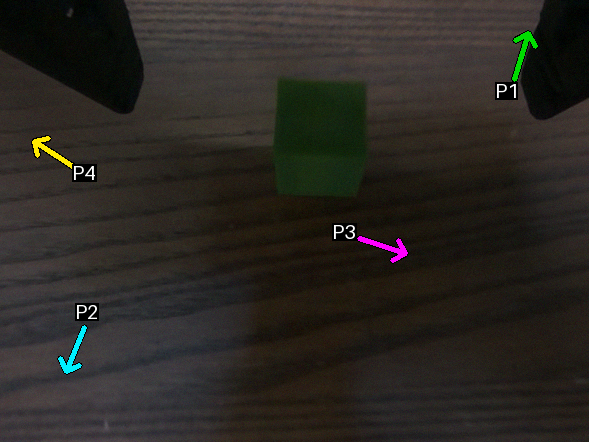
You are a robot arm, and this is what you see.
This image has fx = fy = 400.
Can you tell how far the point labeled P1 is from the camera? The camera sees the point labeled P1 at a depth of 0.152 metres.
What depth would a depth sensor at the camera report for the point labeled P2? Looking through the camera, the point labeled P2 is about 0.117 metres away.
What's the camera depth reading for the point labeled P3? The point labeled P3 appears at a camera distance of 0.125 metres.
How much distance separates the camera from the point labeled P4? The point labeled P4 lies at roughly 0.141 metres from the camera.
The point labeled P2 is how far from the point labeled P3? The distance of the point labeled P3 from the point labeled P2 is about 0.103 metres.
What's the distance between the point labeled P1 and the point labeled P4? The point labeled P1 and the point labeled P4 are 0.186 metres apart.
